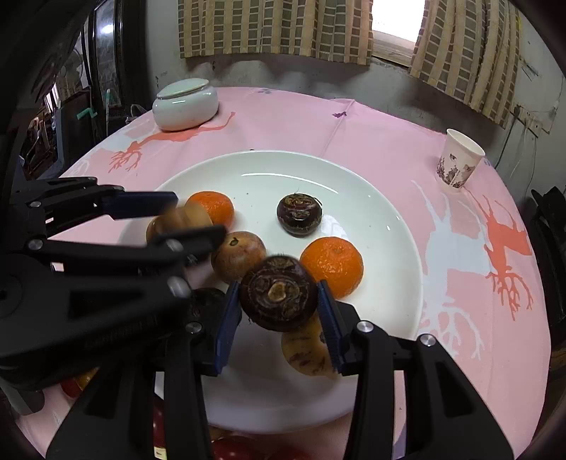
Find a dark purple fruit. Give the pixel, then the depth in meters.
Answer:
(278, 294), 0.104 meters

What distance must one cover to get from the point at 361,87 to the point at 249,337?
0.972m

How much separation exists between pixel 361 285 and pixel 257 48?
101.9 centimetres

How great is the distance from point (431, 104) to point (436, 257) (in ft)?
2.803

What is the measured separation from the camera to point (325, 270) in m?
0.136

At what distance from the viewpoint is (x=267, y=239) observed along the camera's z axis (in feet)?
0.639

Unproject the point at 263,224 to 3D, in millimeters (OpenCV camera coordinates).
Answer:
(-16, -7, 206)

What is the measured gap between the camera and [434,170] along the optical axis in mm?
285

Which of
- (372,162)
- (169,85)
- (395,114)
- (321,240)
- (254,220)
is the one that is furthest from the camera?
(395,114)

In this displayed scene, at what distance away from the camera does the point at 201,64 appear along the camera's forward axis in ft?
2.812

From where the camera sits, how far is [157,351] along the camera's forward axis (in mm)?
63

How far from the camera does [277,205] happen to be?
0.663 feet

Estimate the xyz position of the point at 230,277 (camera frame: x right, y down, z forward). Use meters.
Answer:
(-0.034, 0.032, 0.145)

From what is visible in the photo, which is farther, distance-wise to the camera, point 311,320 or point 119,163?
point 119,163

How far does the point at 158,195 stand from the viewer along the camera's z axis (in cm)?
13.0

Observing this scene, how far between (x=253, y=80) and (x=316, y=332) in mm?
1103

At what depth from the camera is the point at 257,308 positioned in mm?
103

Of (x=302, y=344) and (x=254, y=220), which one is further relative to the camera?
(x=254, y=220)
